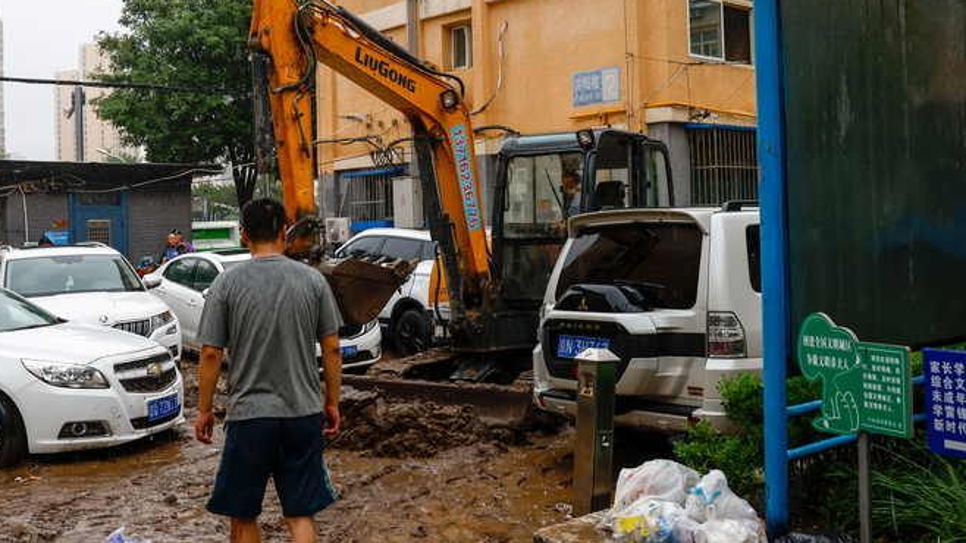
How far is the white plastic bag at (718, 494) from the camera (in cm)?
414.5
